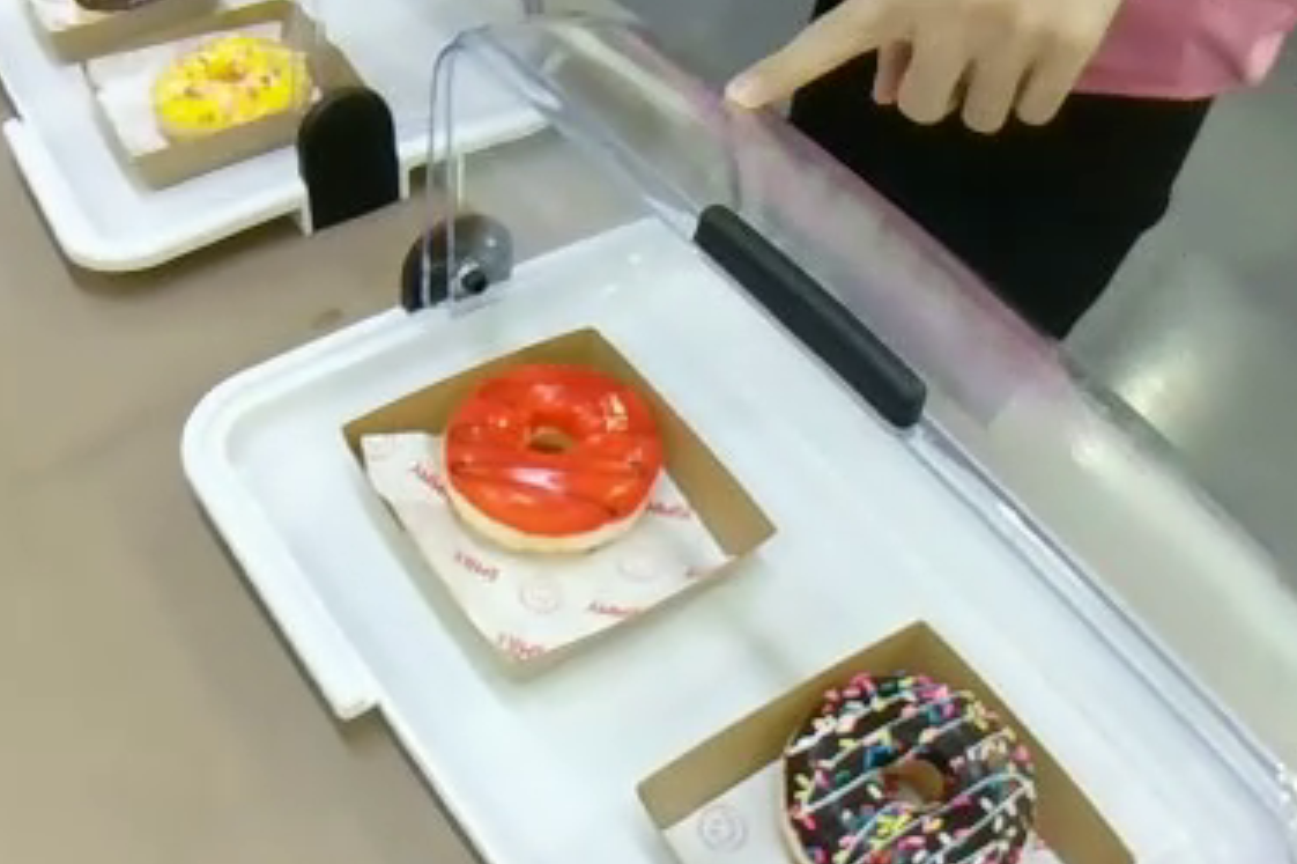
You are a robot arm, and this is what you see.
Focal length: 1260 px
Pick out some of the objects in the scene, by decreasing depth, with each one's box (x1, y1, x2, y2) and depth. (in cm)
white paper liner: [83, 17, 284, 156]; 67.3 cm
yellow frosted donut: [153, 35, 312, 139]; 65.3 cm
cardboard food tray: [343, 326, 773, 677]; 53.2 cm
white paper liner: [361, 434, 728, 663]; 51.3 cm
red frosted donut: [444, 364, 662, 552]; 51.2 cm

